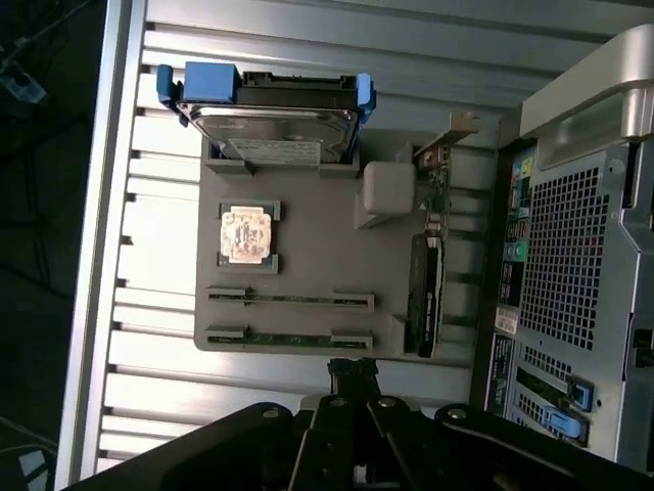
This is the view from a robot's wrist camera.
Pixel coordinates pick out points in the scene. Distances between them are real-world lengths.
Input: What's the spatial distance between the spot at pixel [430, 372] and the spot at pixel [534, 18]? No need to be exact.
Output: 35 cm.
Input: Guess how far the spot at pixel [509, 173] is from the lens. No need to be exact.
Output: 36 cm.
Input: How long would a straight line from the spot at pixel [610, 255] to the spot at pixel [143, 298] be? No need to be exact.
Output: 36 cm.
